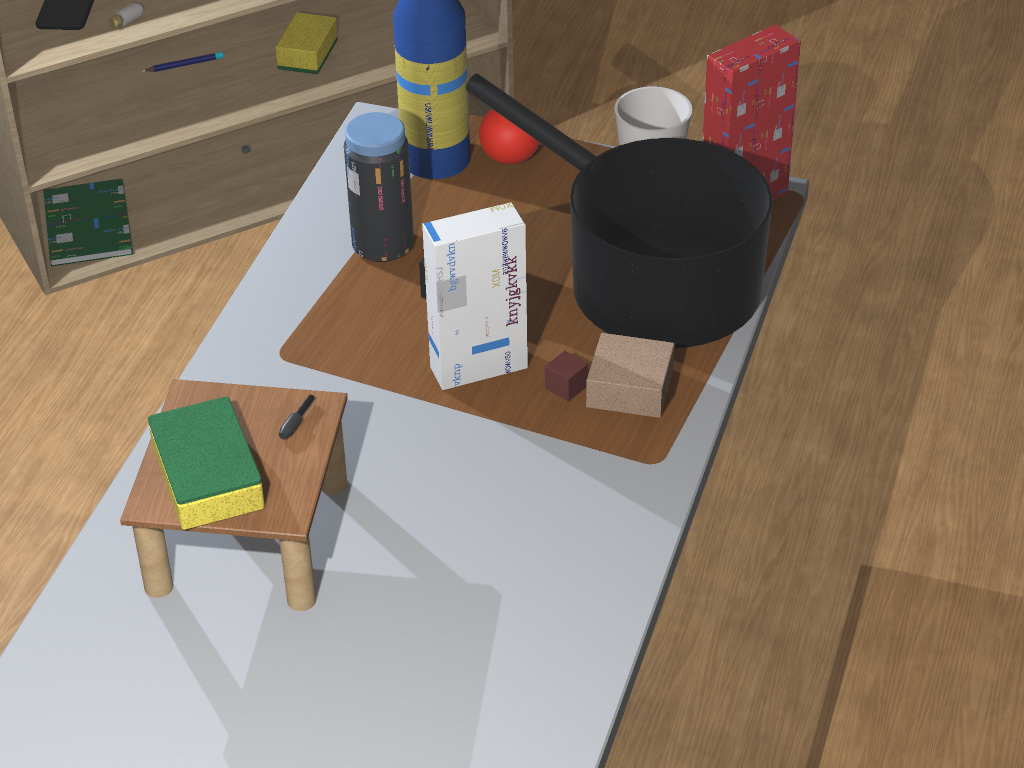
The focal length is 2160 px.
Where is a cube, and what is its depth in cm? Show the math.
Location: (566, 375)
Opposite edges: (547, 364), (585, 386)
Apparent span = sqrt((585 - 547)^2 + (386 - 364)^2) = 44 px
Real span: about 4.4 cm
Distance = focal length * real span / apparent span = 2160 * 4.4 / 44 = 216.0 cm
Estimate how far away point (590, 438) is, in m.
2.060
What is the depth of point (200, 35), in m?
3.364
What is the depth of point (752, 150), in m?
2.258
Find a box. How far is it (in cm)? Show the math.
Location: (476, 295)
Opposite edges: (427, 298), (525, 293)
Apparent span = sqrt((525 - 427)^2 + (298 - 293)^2) = 98 px
Real span: about 9.4 cm
Distance = focal length * real span / apparent span = 2160 * 9.4 / 98 = 207.2 cm
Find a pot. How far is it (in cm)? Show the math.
Location: (662, 220)
Opposite edges: (579, 307), (628, 143)
Apparent span = sqrt((628 - 579)^2 + (307 - 143)^2) = 171 px
Real span: about 18.1 cm
Distance = focal length * real span / apparent span = 2160 * 18.1 / 171 = 228.6 cm
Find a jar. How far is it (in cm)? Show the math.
Location: (379, 187)
Opposite edges: (374, 112), (383, 261)
Apparent span = sqrt((383 - 374)^2 + (261 - 112)^2) = 149 px
Real span: about 15.8 cm
Distance = focal length * real span / apparent span = 2160 * 15.8 / 149 = 229.0 cm
